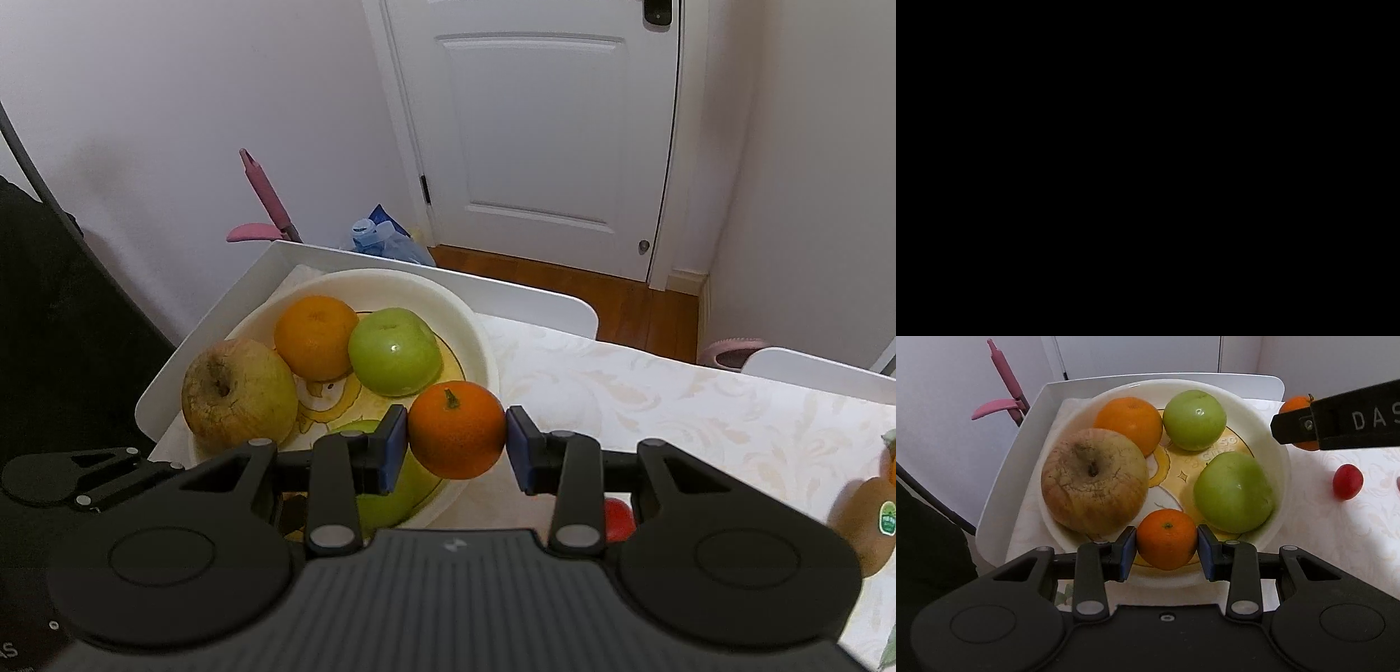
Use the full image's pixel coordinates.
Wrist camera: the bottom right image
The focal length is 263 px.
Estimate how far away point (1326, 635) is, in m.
0.044
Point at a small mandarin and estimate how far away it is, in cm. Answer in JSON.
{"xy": [1167, 538], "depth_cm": 13.1}
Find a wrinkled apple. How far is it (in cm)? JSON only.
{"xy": [1096, 480], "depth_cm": 15.0}
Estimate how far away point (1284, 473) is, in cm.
18.6
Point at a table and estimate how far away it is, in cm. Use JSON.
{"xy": [1364, 538], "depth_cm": 17.9}
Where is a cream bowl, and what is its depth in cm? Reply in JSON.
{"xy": [1283, 454], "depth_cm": 19.6}
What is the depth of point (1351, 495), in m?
0.191
